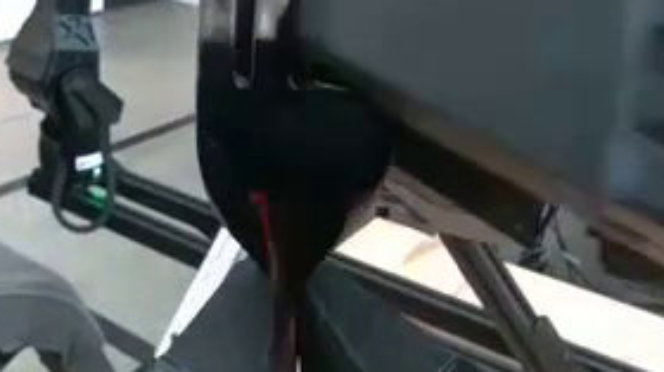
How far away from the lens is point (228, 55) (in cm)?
9.1

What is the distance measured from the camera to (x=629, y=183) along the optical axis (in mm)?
84

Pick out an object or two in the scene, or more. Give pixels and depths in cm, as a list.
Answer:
- black fork (266,155): 9.5 cm

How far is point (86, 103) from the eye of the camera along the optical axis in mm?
692

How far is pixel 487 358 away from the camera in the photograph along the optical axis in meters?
0.58

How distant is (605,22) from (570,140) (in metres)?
0.01

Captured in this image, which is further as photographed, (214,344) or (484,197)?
(484,197)

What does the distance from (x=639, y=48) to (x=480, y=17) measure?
0.056 ft

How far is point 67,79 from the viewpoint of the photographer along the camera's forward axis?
67.6cm

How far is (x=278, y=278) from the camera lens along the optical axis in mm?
100

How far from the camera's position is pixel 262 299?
9.2 centimetres

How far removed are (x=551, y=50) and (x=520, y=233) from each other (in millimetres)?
46

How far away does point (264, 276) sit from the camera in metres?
0.10

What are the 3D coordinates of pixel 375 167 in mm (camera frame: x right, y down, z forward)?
(5, -3, 100)

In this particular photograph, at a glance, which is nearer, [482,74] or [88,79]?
[482,74]

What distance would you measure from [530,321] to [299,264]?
0.47 metres

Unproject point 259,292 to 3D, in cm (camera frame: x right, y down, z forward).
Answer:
(-0.9, 1.3, 9.4)
